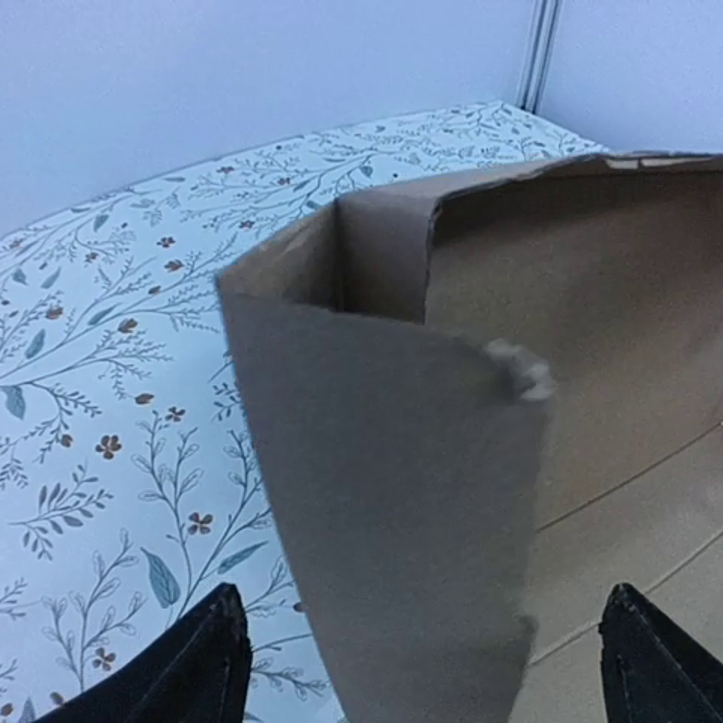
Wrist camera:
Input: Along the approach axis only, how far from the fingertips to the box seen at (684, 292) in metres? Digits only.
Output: 0.142
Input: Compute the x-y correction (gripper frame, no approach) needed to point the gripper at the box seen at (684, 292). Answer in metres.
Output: 0.118 right; 0.023 up
